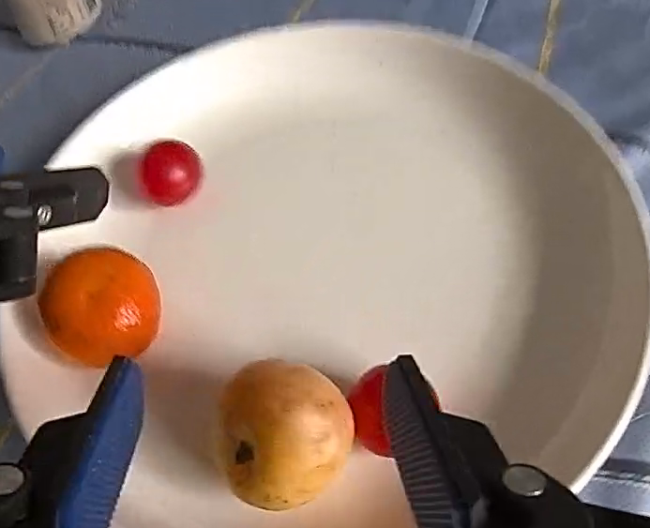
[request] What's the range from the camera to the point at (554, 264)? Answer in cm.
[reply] 21.9 centimetres
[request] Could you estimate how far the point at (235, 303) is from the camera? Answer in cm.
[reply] 22.7 centimetres
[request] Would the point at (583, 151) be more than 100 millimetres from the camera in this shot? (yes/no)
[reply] Yes
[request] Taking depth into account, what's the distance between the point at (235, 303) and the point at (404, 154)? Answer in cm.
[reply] 10.4 centimetres
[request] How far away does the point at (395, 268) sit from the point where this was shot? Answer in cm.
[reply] 23.1 centimetres
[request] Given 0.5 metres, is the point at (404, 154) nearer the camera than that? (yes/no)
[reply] Yes
